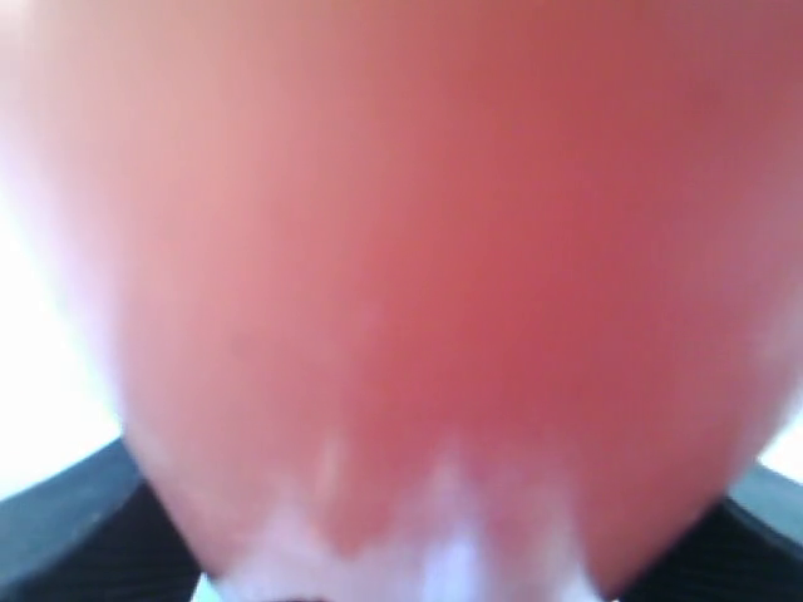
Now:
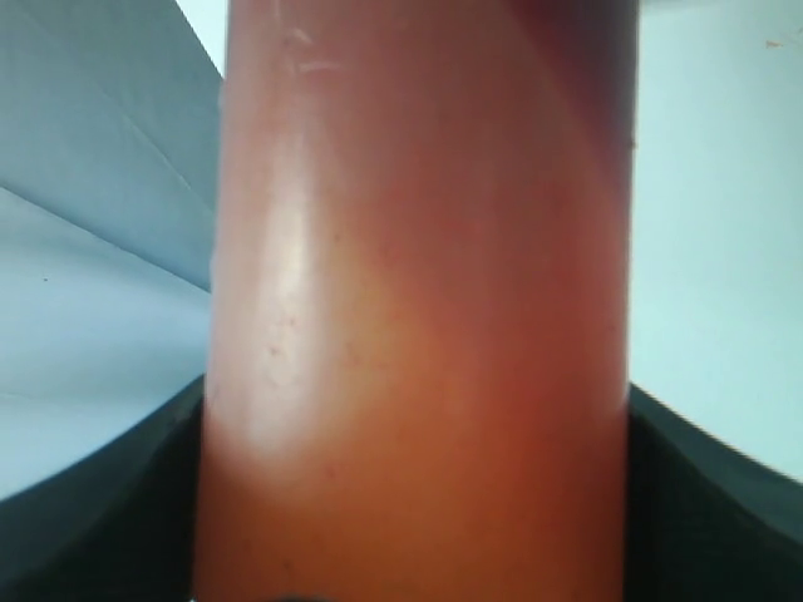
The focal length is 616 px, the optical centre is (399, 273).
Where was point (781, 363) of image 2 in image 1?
out of view
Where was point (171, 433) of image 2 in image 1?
on the gripper
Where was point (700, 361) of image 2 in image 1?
out of view
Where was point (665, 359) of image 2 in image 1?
out of view
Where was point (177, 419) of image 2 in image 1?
on the gripper
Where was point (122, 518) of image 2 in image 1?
on the gripper
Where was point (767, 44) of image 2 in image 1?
out of view
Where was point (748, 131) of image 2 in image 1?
out of view
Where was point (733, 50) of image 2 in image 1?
out of view
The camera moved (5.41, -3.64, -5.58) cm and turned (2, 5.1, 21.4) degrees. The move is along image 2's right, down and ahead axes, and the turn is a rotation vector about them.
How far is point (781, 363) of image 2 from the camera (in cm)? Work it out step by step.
Match in image 1: out of view, so can't triangulate
Estimated depth ≈ 28.2 cm
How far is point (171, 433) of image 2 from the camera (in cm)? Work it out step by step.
Match in image 1: it moves with the camera, so can't triangulate
Estimated depth ≈ 8.8 cm
